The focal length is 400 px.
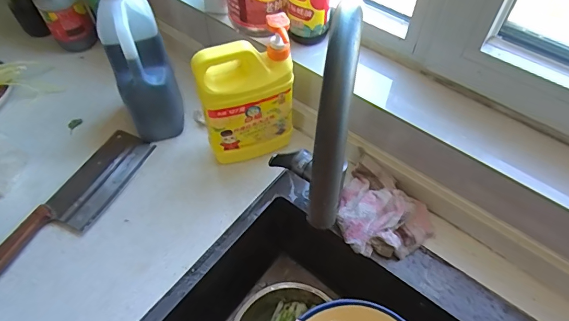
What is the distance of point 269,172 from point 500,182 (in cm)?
35.7

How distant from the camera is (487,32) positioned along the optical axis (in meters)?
0.52

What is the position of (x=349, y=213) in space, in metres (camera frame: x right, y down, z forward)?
(0.101, 0.082, 0.616)

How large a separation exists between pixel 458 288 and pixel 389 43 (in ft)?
1.29

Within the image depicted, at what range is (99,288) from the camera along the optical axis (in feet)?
1.89

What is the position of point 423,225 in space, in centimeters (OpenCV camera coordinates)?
(22.1, 10.3, 63.4)

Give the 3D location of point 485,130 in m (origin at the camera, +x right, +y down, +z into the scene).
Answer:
(0.293, -0.043, 0.577)

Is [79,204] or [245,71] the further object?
[79,204]

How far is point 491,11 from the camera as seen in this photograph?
19.66 inches

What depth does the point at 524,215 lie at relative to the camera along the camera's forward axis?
0.59 meters

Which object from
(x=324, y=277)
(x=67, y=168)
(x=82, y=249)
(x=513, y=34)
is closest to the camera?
(x=513, y=34)

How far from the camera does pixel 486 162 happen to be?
0.56 meters

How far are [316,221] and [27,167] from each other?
2.034ft

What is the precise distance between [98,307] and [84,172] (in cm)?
24.5

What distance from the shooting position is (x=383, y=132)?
63.5 centimetres

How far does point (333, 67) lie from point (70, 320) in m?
0.52

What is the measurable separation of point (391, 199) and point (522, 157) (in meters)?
0.19

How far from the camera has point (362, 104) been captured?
617 mm

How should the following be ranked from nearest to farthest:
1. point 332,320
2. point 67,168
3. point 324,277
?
1. point 332,320
2. point 67,168
3. point 324,277

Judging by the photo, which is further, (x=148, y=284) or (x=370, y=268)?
(x=370, y=268)

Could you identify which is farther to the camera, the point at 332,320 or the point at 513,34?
the point at 513,34

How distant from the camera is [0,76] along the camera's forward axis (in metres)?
0.81

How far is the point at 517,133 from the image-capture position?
572mm
